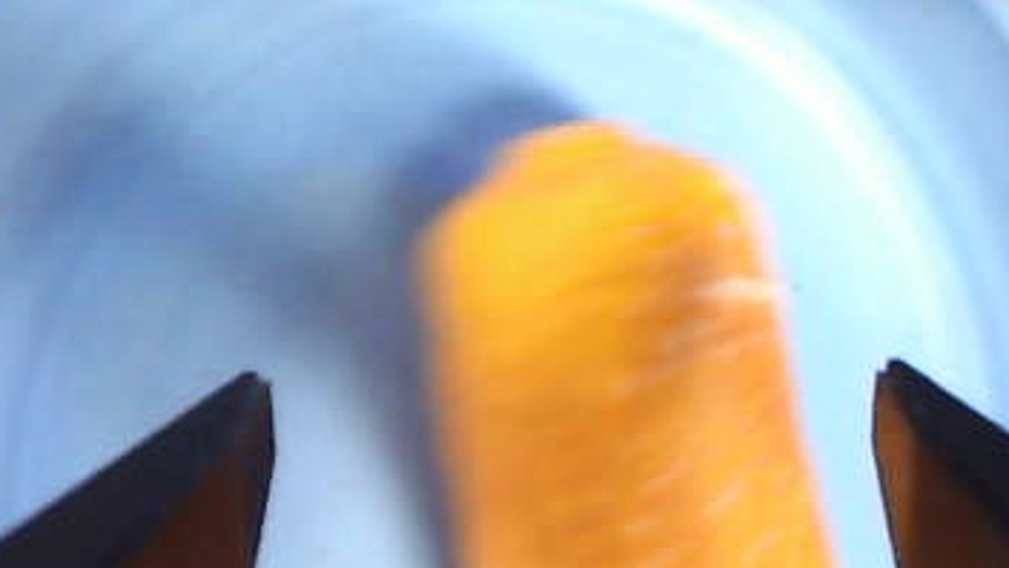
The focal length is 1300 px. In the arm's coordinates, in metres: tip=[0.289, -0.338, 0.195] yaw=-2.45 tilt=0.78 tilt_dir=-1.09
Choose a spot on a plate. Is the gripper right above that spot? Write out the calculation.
Plate: at (139, 162)
Spot straight below the gripper: (479, 493)
Offset right in the picture ≈ -0.055 m
Offset up in the picture ≈ 0.052 m
Picture right, in the arm's axes = (cos(yaw), sin(yaw)) = (cos(-2.45), sin(-2.45)) = (-0.770, -0.638)
Picture up, in the arm's axes = (-sin(yaw), cos(yaw)) = (0.638, -0.770)
Move = offset right · picture right + offset up · picture up = -0.055 · (-0.770, -0.638) + 0.052 · (0.638, -0.770) = (0.076, -0.005) m
Target = tip + move = (0.289, -0.338) + (0.076, -0.005) = (0.365, -0.343) m
Length of the move = √(0.076² + (-0.005)²) = 0.076 m
Lined up (within 0.02 m)? 0.076 ≥ 0.02, so no
